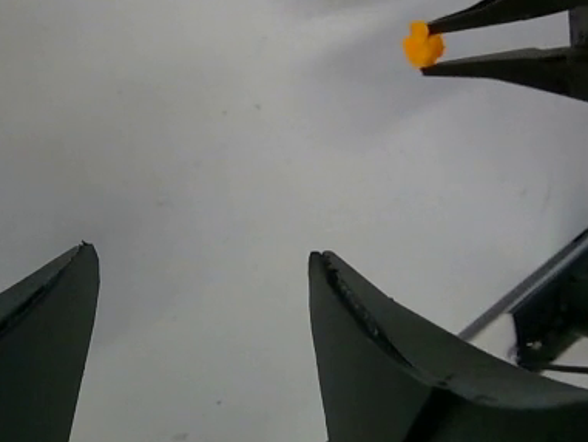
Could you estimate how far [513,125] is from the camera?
630mm

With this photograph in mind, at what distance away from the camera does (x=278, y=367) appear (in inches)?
18.23

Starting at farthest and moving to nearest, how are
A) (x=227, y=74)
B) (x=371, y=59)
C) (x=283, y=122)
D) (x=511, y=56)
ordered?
(x=371, y=59)
(x=283, y=122)
(x=227, y=74)
(x=511, y=56)

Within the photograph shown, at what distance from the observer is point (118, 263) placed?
14.49 inches

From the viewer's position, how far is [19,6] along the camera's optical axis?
311 millimetres

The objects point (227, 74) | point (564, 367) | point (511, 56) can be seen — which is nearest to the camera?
point (511, 56)

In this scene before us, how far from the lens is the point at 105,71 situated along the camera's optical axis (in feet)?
1.143

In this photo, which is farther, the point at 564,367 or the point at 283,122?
the point at 564,367

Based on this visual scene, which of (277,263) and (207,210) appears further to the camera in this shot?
(277,263)

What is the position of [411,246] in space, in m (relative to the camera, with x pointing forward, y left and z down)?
(0.547, -0.101, 0.022)

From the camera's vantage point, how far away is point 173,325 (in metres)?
0.399

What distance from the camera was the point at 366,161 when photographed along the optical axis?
500 millimetres

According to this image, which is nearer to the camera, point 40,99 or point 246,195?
point 40,99

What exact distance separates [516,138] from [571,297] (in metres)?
0.188

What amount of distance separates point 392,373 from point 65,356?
0.069 metres

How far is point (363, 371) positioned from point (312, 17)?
39.3cm

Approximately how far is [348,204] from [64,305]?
0.386 meters

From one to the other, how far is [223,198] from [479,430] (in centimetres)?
36.8

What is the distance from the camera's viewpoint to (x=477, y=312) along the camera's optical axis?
24.46 inches

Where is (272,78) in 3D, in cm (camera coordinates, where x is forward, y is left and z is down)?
(42.9, 1.6, -10.2)

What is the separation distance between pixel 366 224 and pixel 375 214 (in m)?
0.013

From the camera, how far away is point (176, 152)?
0.386 m

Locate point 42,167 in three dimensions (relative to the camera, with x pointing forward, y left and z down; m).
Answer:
(0.331, 0.144, -0.030)
